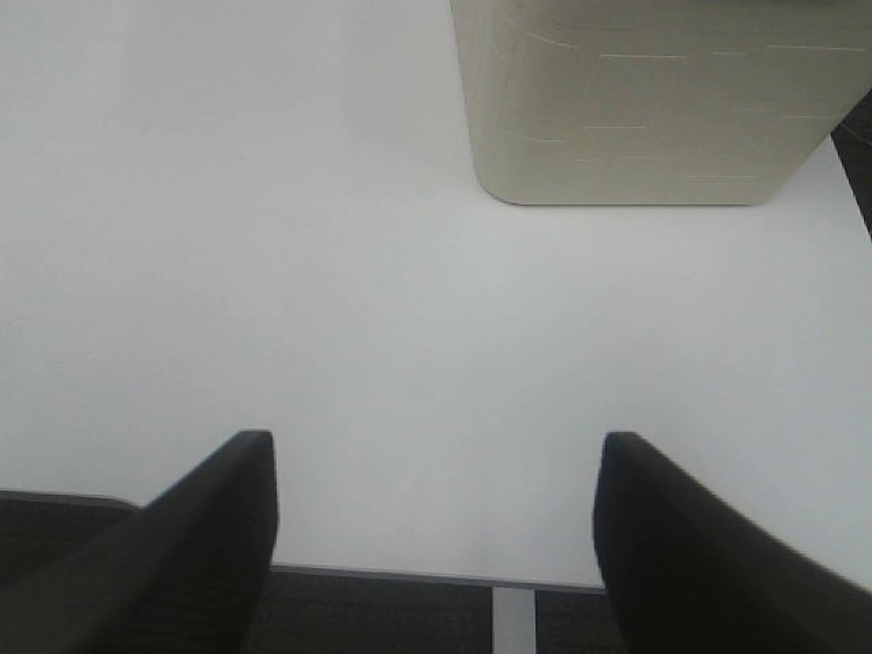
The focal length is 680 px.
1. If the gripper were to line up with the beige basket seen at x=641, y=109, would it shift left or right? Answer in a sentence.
Relative to my fingers, the beige basket seen at x=641, y=109 is on my right.
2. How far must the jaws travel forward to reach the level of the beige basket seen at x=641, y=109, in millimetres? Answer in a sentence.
For the fingertips to be even with the beige basket seen at x=641, y=109, the arm must advance 231 millimetres.
